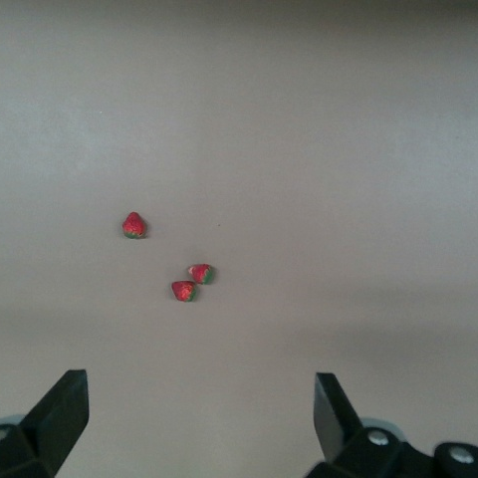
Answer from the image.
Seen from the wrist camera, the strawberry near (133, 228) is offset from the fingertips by 12.9 centimetres left.
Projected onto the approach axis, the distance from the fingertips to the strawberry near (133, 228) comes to 41.7 centimetres.
